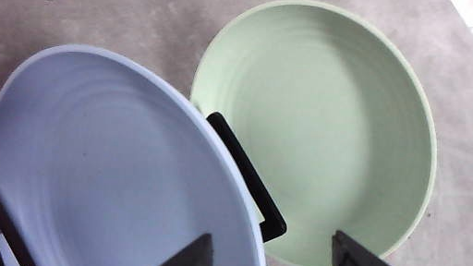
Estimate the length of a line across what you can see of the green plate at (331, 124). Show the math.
Real size ≈ 18.6 cm
Opposite edges: (261, 4), (386, 255)
Size in pixels = √((386 - 261)² + (255 - 4)²) = 280 px
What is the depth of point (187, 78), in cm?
40.1
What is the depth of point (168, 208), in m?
0.22
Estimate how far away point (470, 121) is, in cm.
63.1
